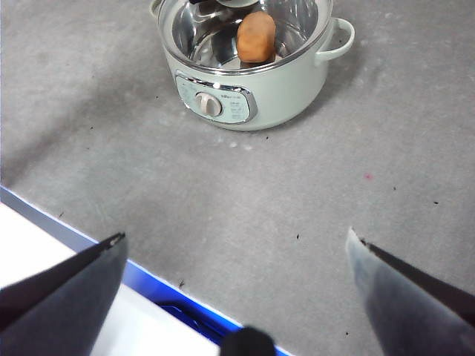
how long is the knob at (210, 105) actually, not in the image

roughly 39 millimeters

